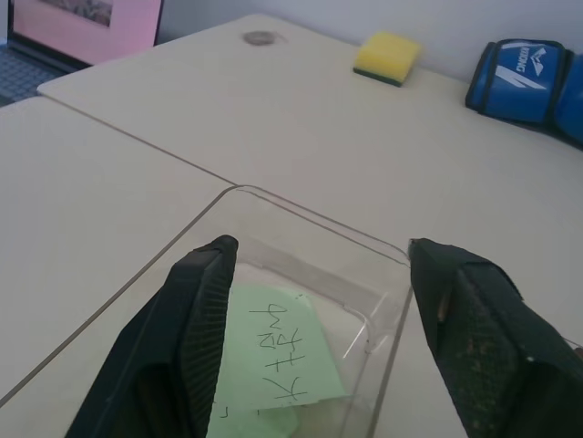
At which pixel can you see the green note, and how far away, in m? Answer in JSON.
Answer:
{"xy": [272, 351], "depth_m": 0.196}

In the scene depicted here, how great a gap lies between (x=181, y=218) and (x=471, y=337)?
219mm

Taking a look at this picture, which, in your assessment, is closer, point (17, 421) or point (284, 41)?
point (17, 421)

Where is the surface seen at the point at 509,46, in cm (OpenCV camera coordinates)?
(29.8, -23.8, 48.1)

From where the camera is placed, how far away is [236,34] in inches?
22.93

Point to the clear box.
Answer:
[319, 224]

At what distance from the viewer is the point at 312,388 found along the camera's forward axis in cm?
18.6

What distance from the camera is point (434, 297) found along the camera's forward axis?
0.267ft

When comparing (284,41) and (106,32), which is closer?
(284,41)

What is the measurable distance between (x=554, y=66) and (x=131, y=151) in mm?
518

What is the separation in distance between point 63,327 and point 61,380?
2.9cm

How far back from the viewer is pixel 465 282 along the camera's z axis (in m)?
0.070

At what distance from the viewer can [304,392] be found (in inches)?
7.21

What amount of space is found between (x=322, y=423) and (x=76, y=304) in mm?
146

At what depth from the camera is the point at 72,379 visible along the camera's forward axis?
16.7 centimetres

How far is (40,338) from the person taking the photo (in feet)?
0.592

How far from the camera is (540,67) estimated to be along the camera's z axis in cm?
45.9

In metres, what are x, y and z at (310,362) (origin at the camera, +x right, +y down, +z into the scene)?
(0.011, 0.078, 0.196)

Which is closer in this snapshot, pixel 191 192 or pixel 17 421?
pixel 17 421
